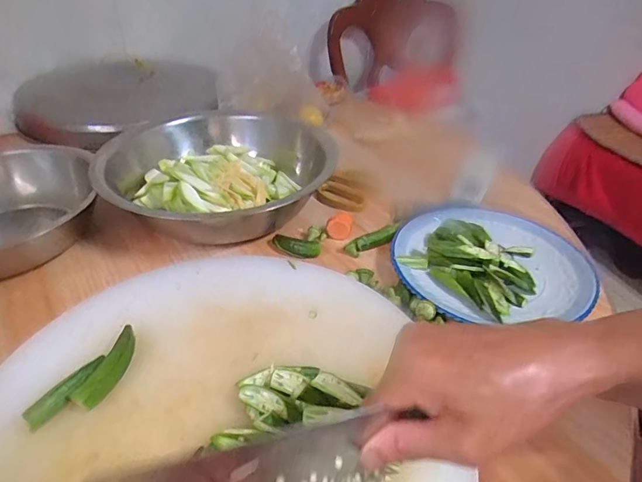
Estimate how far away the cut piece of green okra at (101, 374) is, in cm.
39.9
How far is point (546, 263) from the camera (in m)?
0.540
